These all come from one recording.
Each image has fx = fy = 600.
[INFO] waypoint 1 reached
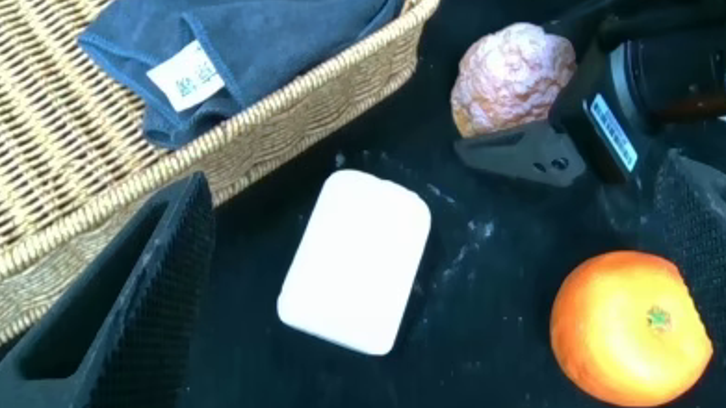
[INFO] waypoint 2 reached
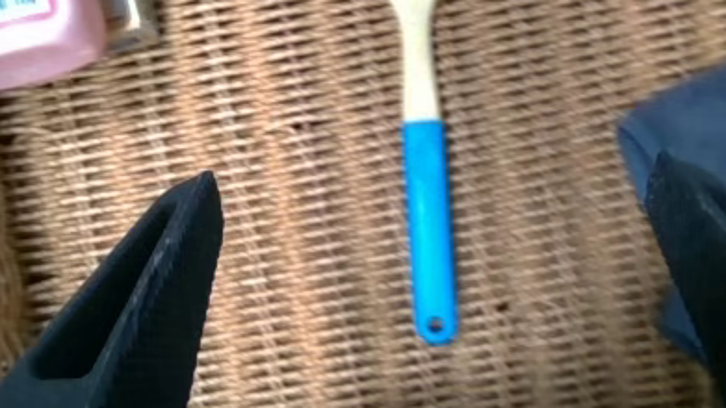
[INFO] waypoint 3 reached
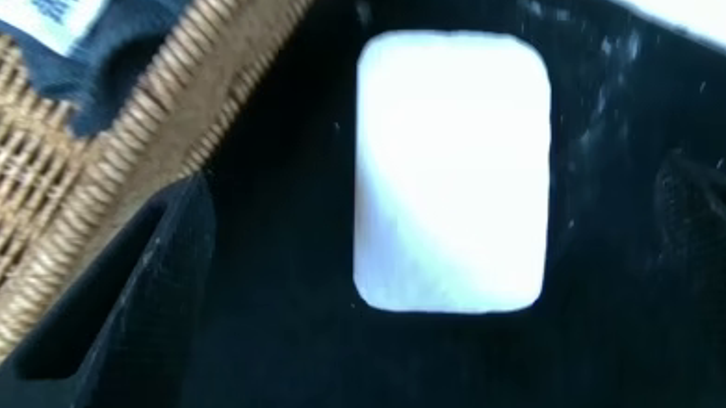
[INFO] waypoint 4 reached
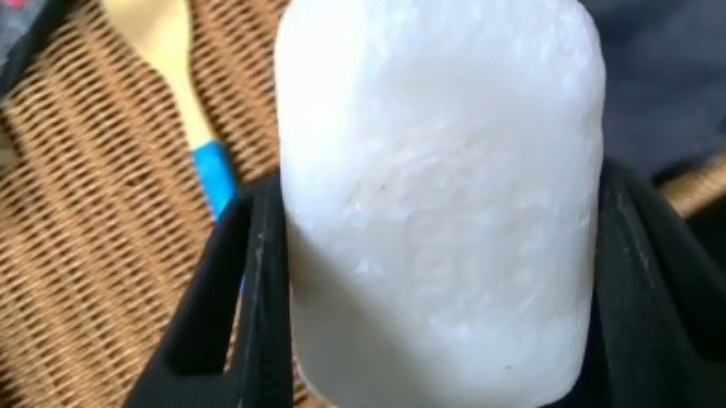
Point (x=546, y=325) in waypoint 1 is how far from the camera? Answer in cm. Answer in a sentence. The camera is 31.5 cm from point (x=546, y=325) in waypoint 1.
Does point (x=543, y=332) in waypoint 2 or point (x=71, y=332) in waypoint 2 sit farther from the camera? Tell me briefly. Probably point (x=543, y=332) in waypoint 2.
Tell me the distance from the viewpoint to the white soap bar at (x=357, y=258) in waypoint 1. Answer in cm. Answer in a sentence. It's about 29.6 cm away.
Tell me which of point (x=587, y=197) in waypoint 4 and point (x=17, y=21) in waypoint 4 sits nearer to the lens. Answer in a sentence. Point (x=587, y=197) in waypoint 4 is closer to the camera.
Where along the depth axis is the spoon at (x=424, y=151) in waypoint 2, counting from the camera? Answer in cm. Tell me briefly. 21.1 cm from the camera.
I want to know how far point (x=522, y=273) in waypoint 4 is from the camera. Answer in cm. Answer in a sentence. Point (x=522, y=273) in waypoint 4 sits about 10.4 cm away.
